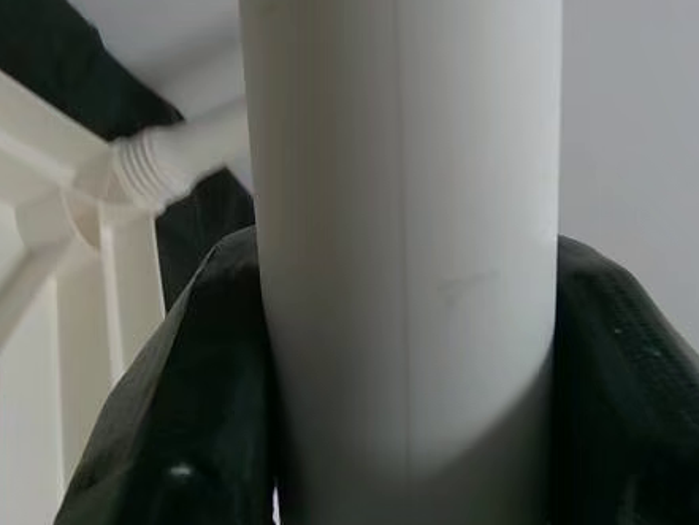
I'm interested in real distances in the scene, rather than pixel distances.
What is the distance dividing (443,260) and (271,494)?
0.109 ft

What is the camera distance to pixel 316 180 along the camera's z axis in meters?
0.060

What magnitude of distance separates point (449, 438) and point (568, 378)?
1.4 cm

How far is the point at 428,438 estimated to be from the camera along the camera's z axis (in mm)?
64

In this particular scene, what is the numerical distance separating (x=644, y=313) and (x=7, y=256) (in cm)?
32.2

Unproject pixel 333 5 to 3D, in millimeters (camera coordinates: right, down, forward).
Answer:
(-1, -23, 56)

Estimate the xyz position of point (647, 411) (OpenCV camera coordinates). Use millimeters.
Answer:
(26, 13, 59)

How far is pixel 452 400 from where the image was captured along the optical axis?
63 mm

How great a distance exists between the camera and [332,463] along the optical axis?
0.222ft

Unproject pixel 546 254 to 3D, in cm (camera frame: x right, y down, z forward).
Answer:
(2.0, -0.1, 6.6)

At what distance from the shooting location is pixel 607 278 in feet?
0.230

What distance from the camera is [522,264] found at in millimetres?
63

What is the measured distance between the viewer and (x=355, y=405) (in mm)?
64

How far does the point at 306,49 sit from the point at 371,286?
0.022m

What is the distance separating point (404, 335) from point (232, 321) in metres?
0.019

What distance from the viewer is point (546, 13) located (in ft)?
0.199

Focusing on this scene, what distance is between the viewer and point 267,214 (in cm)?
6.6

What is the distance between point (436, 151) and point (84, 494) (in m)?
0.045
